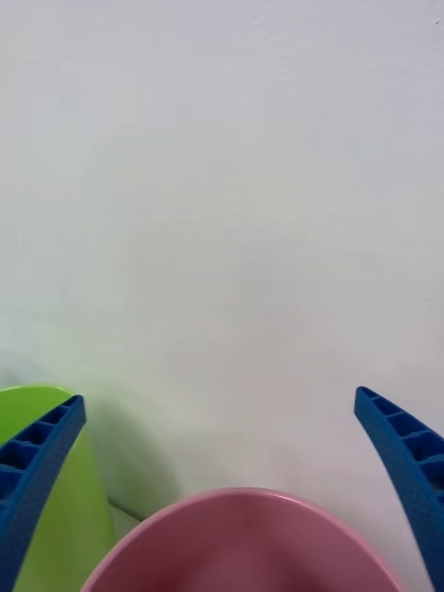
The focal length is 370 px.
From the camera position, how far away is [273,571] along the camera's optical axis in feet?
0.776

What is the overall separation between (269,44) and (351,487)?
0.277 meters

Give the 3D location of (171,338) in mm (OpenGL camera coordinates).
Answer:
(-37, -31, -292)

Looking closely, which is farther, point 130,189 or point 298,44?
point 130,189

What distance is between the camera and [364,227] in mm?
187

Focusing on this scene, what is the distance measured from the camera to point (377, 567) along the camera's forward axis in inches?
6.99

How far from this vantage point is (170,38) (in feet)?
0.686

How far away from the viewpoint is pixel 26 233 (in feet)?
1.167

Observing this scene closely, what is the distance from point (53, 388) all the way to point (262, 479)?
220 millimetres

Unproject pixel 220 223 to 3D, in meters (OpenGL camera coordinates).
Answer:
(0.002, 0.048, -0.231)

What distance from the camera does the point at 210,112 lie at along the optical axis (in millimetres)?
209

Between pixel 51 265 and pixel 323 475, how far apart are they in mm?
300

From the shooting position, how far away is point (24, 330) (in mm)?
429

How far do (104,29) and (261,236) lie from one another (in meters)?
0.169

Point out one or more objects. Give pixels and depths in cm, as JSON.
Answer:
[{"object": "green bin", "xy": [78, 518], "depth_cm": 28.4}]

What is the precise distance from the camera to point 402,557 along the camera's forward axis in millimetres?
248

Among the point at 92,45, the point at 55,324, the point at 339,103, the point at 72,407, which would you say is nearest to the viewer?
the point at 72,407

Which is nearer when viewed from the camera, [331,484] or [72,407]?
[72,407]
